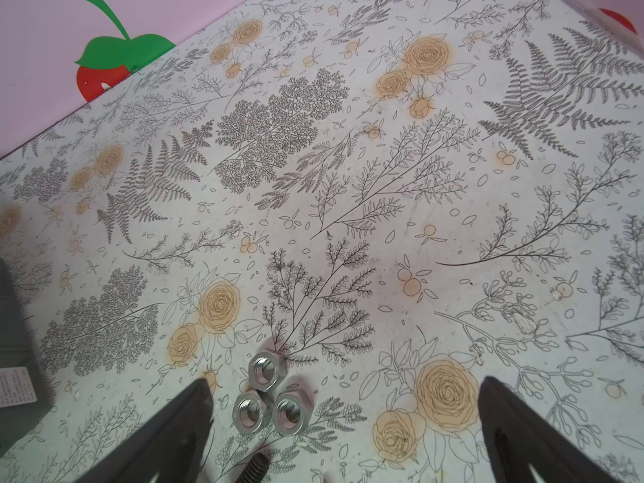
Suppose the right side of the image were blacked out. Would the part of the floral table cover located at (x=419, y=194) be hidden? Return JSON. Answer: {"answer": "yes"}
Suppose a toy car drives from the floral table cover located at (x=419, y=194) straight to the photo's left side. Does it have to cross the middle of the photo? Return JSON. Answer: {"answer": "yes"}
